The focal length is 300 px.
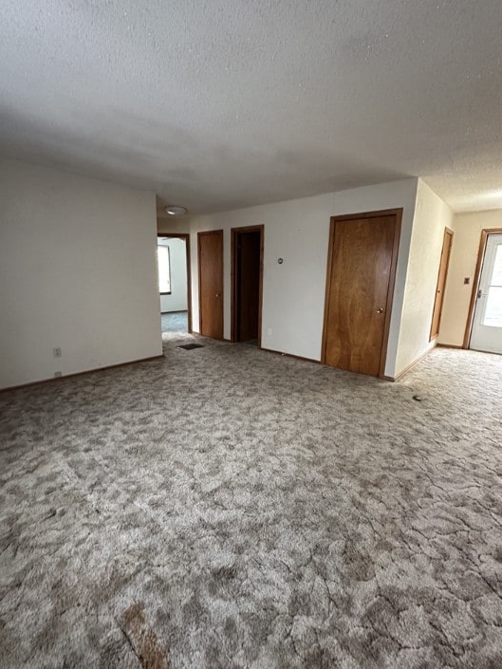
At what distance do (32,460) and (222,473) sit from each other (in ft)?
4.52

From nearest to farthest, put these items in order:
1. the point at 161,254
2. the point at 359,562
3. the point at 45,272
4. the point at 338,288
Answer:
the point at 359,562
the point at 45,272
the point at 338,288
the point at 161,254

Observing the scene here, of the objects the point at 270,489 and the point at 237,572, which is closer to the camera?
the point at 237,572

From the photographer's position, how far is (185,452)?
90.5 inches

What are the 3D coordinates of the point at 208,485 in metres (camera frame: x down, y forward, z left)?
(0.98, 1.96, 0.28)

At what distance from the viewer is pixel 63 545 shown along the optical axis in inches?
60.0

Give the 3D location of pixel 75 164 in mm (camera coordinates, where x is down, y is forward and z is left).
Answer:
(-1808, 3168, 1866)

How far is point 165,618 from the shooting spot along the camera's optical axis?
122cm

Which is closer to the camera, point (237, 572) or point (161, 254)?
point (237, 572)

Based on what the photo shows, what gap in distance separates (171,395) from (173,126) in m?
2.51

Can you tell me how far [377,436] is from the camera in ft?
8.44

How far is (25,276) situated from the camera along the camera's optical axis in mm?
3275

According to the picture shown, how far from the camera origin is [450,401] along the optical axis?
3292 millimetres

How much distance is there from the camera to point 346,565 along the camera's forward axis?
145 centimetres

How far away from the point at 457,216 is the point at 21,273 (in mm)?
6655

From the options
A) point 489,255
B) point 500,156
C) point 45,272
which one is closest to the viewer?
point 500,156

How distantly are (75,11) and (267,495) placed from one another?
8.60 ft

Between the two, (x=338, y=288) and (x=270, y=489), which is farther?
(x=338, y=288)

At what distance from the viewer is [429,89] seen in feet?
5.68

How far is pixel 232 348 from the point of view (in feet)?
17.5

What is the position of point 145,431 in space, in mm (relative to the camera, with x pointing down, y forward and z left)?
(835, 2591, 909)

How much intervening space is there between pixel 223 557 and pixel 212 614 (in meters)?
0.25

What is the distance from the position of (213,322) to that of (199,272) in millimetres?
1067
